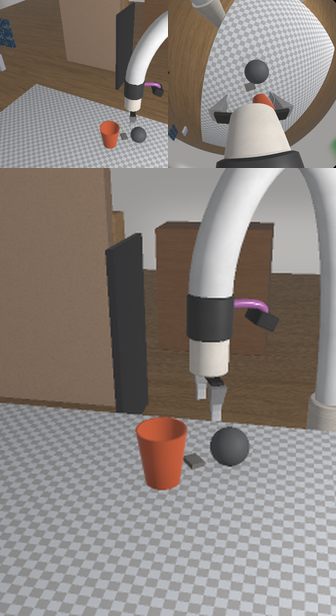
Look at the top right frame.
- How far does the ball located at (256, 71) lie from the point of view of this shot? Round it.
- 0.17m
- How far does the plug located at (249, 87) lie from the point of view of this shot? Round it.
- 0.25m
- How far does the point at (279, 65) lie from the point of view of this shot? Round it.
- 0.24m
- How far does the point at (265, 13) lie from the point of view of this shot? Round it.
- 0.16m
